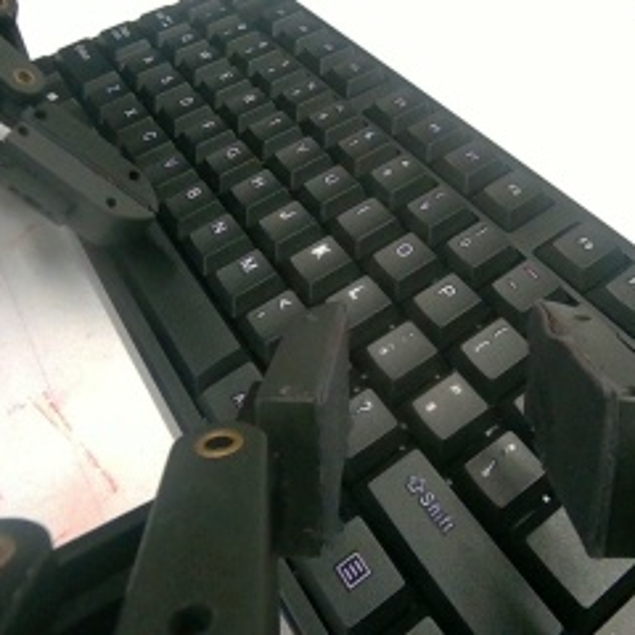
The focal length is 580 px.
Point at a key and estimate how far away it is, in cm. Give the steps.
Position in the image: (480, 593)
Endpoints: (423, 589), (487, 538)
Size in the image = sqrt((487 - 423)^2 + (589 - 538)^2) = 82 px
Physical size ≈ 1.6 cm
Distance = focal length * physical size / size in the image = 580 * 1.6 / 82 = 11.3 cm
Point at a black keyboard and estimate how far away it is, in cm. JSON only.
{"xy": [345, 199], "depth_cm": 17.6}
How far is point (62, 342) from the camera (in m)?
0.17
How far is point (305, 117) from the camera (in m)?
0.20
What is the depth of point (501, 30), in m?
0.26
